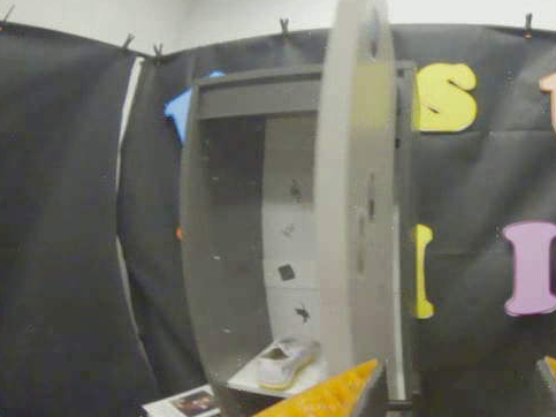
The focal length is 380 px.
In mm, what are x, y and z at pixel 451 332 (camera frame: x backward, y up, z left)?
(-939, -412, -471)

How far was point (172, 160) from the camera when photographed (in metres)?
1.325

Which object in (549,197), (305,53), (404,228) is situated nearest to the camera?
(404,228)

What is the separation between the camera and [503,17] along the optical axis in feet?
3.071

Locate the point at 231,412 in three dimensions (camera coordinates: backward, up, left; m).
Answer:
(-0.682, -0.458, 0.147)

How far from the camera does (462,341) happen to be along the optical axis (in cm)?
92.7

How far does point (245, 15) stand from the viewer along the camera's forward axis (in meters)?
1.567

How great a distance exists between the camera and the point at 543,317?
2.746 ft

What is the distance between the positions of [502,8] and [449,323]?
4.020 feet

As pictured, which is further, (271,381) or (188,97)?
(188,97)

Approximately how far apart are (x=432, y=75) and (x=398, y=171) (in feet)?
2.156

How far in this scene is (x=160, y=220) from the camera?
1302 mm

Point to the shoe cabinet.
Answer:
(219,237)

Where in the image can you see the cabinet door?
[359, 203]

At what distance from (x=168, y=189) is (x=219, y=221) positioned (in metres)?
0.627

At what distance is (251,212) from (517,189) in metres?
0.713

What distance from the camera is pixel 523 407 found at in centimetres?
84.4

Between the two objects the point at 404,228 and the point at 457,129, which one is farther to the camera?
the point at 457,129

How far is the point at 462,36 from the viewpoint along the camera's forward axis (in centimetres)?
97.1
